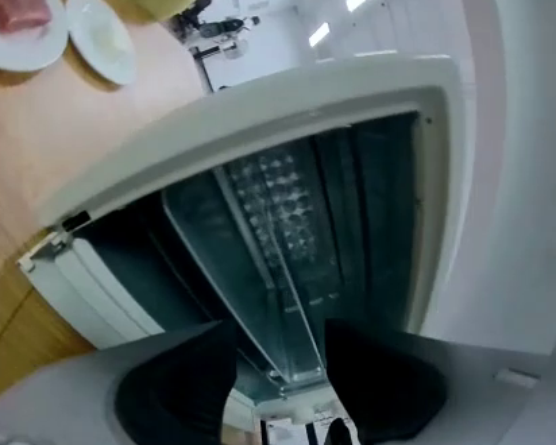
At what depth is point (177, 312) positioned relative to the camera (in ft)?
0.54

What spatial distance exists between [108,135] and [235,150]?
8.19 inches

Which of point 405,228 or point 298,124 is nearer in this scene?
point 298,124

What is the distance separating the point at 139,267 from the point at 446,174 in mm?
220

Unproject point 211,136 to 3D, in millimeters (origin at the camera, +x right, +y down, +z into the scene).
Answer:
(-27, -34, 76)

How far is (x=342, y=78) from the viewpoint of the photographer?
7.2 centimetres

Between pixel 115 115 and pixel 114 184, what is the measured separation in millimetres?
206

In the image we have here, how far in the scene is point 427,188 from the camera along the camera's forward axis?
10.3cm

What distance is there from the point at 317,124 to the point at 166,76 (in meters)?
0.50

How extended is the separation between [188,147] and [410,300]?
0.656 ft

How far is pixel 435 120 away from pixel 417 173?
0.104 feet

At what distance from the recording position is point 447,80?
0.234ft

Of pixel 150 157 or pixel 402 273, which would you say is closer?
pixel 150 157

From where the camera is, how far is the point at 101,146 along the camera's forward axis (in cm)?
16.9

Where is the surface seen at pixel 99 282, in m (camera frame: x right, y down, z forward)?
(-0.118, 0.039, 0.106)

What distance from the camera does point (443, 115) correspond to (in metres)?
0.08

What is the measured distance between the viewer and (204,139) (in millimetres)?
77

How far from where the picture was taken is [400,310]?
179 mm

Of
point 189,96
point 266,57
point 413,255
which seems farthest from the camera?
point 266,57

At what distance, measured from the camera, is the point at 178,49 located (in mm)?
504

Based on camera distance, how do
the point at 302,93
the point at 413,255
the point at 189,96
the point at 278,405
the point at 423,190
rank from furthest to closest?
1. the point at 189,96
2. the point at 278,405
3. the point at 413,255
4. the point at 423,190
5. the point at 302,93

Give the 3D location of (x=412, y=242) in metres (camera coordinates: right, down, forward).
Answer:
(0.098, 0.014, 0.132)

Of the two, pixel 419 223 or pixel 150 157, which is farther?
pixel 419 223
